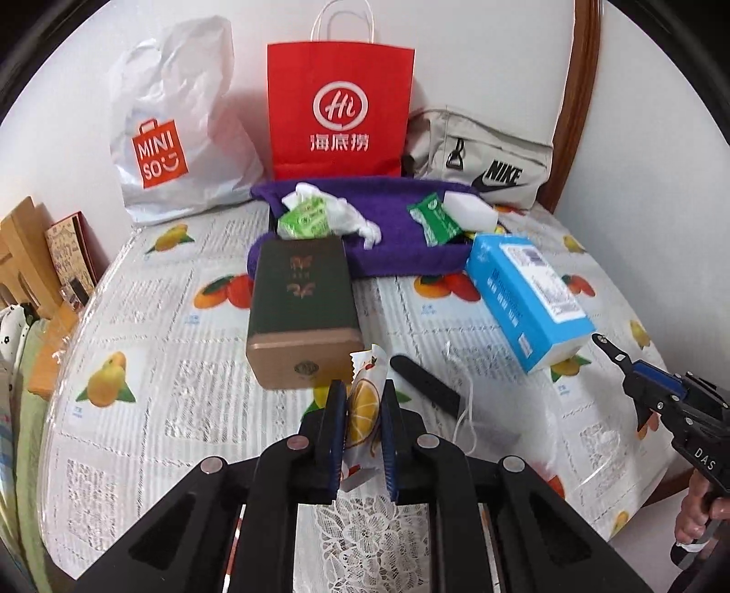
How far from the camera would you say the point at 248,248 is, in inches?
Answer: 13.1 inches
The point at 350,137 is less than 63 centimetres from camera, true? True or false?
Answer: true
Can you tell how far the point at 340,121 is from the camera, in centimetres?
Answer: 36.7 centimetres
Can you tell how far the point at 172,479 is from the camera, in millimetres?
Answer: 151 millimetres
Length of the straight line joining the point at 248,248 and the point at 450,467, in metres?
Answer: 0.341 metres
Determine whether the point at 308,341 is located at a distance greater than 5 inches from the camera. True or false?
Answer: true
